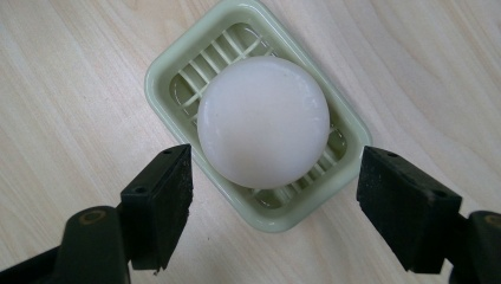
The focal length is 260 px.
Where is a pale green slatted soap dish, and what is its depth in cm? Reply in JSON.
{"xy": [171, 65], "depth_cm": 14.5}
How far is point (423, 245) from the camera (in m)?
0.068
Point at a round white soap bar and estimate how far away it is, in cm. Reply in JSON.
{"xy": [264, 122], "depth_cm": 11.7}
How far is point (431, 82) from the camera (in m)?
0.164
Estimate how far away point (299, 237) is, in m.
0.176
